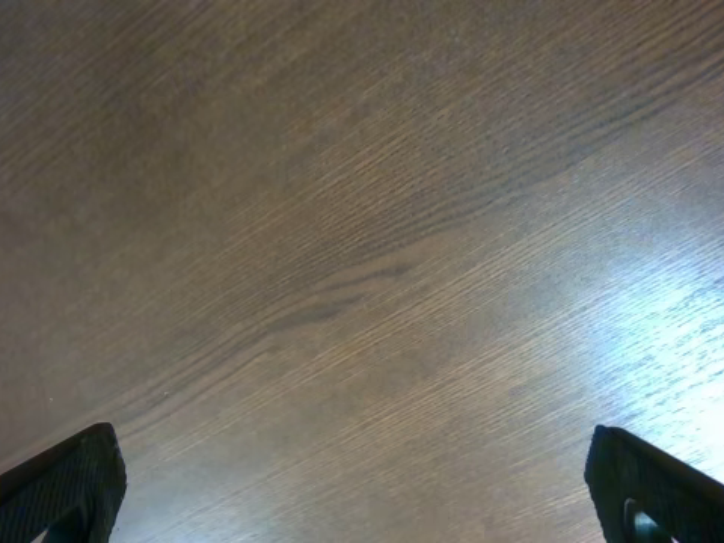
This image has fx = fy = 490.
Operator: What's the depth to the spot at pixel x=23, y=80? I need it in metres. Number only.
Robot: 0.286
Operator: is the spot at pixel x=82, y=284 closer than 0.14 m to the camera
Answer yes or no.
Robot: No.
Operator: What's the straight distance from the spot at pixel x=652, y=282 over to the spot at pixel x=246, y=207? I need it in metres. Number only.
Robot: 0.241
Operator: the camera and the spot at pixel x=652, y=282 less than 0.16 m apart? Answer yes or no.
Robot: No.
Operator: am i right that the spot at pixel x=664, y=88 is further from camera than the spot at pixel x=39, y=371
Answer yes or no.
Robot: No.
Operator: What distance is the spot at pixel x=246, y=207 from the camera at? I need it in metres. Number only.
Robot: 0.292
Operator: Depth reading at the spot at pixel x=254, y=142? I need it in metres. Number only.
Robot: 0.283
